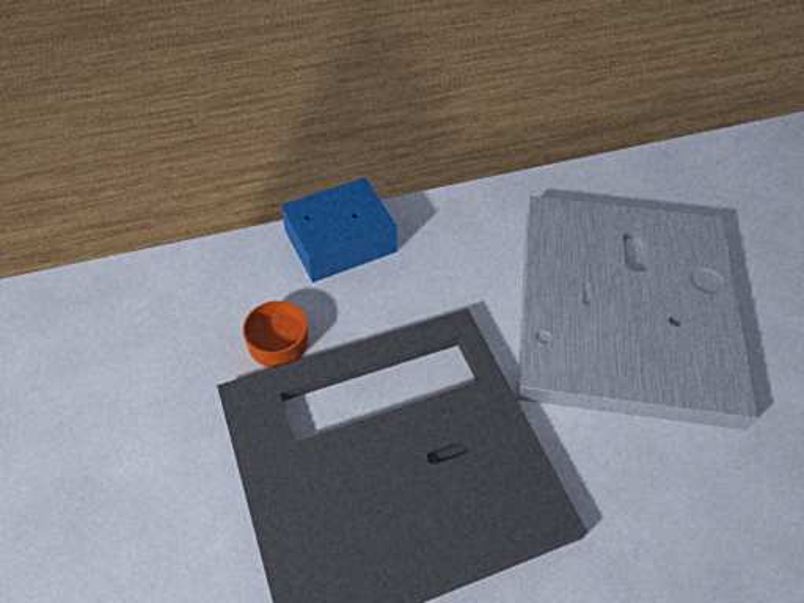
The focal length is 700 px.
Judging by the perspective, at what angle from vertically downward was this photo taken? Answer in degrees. about 36 degrees
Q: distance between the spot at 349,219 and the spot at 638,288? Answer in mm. about 234 millimeters
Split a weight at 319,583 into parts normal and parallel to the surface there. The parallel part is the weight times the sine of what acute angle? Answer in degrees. about 0 degrees
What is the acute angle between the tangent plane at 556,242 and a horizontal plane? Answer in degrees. about 0 degrees
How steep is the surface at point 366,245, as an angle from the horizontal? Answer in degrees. about 89 degrees
